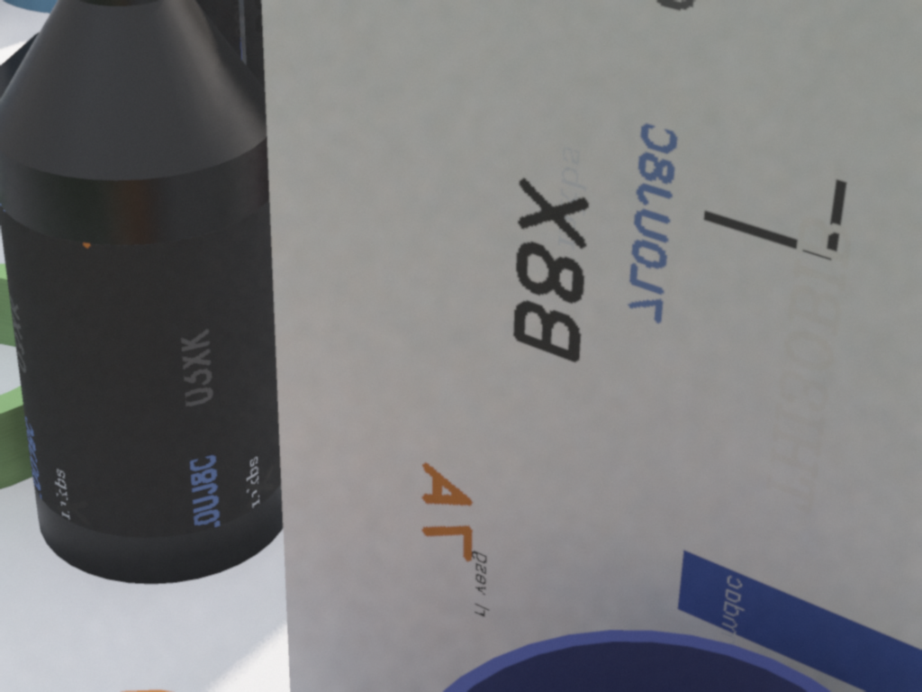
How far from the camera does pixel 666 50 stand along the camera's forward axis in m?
0.284

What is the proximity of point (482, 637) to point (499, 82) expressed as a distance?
12.1 centimetres

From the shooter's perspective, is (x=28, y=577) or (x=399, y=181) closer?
(x=399, y=181)

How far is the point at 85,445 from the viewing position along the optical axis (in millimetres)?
448

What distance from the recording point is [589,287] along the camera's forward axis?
0.313 meters

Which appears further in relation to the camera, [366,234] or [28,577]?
[28,577]

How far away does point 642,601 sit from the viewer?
338mm

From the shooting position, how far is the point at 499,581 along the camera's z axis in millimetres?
359

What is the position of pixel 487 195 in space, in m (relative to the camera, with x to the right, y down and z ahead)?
(0.005, -0.026, 0.318)

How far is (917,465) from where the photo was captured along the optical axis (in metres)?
0.290

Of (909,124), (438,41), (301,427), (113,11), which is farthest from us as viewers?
(113,11)

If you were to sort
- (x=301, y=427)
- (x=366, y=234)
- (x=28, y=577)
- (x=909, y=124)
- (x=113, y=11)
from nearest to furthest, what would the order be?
(x=909, y=124)
(x=366, y=234)
(x=301, y=427)
(x=113, y=11)
(x=28, y=577)

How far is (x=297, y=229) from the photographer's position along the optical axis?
0.350 m

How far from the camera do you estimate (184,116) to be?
412 millimetres

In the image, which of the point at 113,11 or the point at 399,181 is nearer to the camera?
the point at 399,181

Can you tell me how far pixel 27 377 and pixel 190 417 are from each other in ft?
0.142

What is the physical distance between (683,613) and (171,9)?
18.2cm

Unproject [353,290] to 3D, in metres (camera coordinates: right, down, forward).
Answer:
(-0.020, -0.011, 0.348)

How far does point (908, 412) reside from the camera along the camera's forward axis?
0.286 metres

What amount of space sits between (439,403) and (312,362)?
31mm

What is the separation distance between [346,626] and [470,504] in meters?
0.056

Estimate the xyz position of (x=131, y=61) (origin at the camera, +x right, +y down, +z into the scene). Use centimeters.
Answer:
(-7.4, -6.3, 40.8)

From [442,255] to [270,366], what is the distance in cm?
13.6
